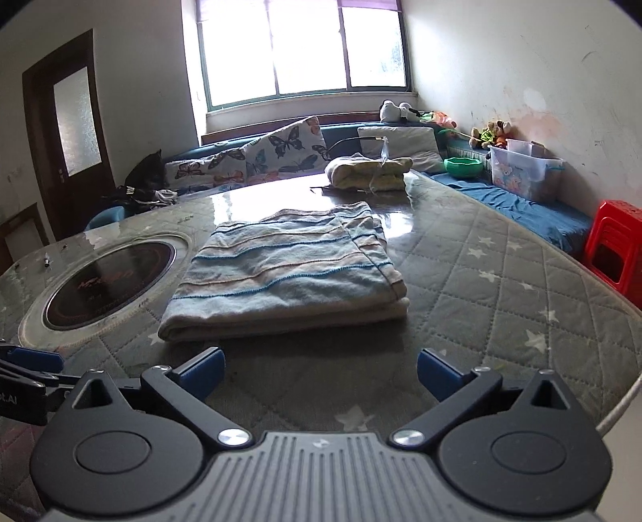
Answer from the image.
Quick one: depth of the spot at pixel (272,114) in m? Digits only.
2.44
how far away is the spot at pixel (292,149) from the camera in this shot
I need it in m. Digits only.
1.87
From the spot at pixel (85,282), how far is the spot at pixel (353,268) in m? Digits only.
0.41
I want the one farther from the camera, the spot at pixel (275,128) or the spot at pixel (345,166).
spot at pixel (275,128)
